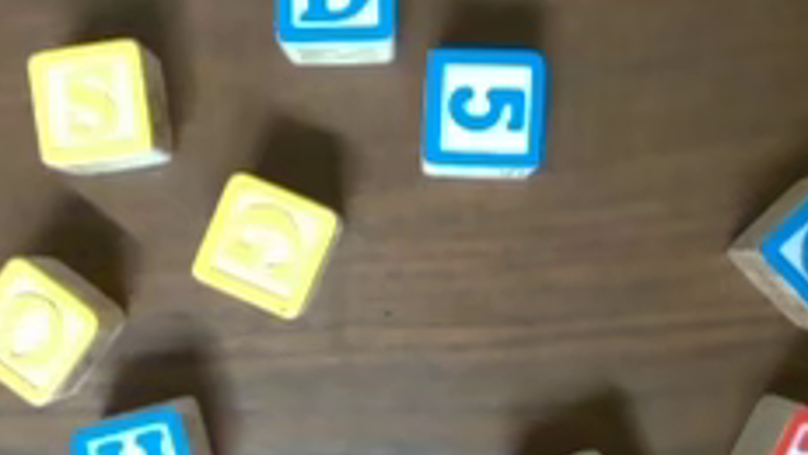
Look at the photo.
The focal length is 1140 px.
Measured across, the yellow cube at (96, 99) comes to 4 cm.
